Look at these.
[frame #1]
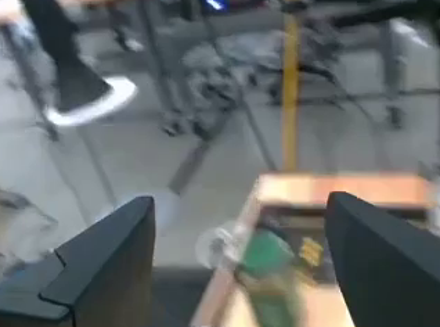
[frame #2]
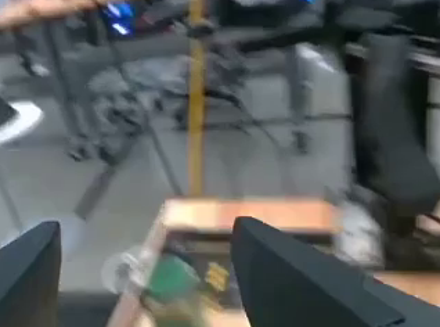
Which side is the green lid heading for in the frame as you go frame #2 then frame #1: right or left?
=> right
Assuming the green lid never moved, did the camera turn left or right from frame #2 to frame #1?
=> left
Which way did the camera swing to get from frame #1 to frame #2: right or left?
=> right
